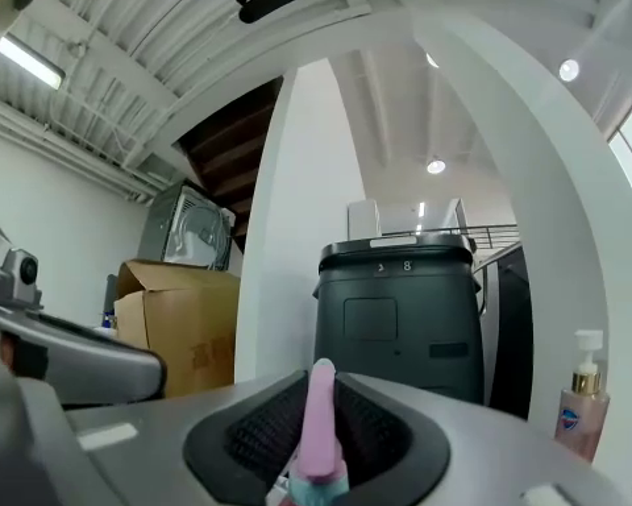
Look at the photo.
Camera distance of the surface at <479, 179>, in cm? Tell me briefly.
I'd estimate 491.9 centimeters.
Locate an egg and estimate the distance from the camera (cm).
I don't see an egg.
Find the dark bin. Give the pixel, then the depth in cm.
<404, 318>, 50.3 centimeters
